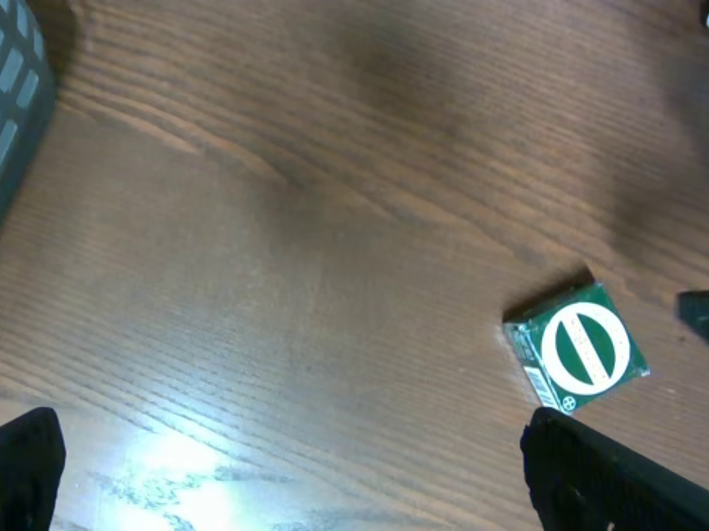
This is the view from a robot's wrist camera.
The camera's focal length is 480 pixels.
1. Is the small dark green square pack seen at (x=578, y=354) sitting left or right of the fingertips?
right
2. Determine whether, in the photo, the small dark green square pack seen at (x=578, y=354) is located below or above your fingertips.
above
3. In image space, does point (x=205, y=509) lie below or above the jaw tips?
below
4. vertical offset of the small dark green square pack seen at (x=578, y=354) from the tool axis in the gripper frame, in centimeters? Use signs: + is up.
-10.6
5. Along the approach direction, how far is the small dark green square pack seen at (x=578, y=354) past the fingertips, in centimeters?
17.0
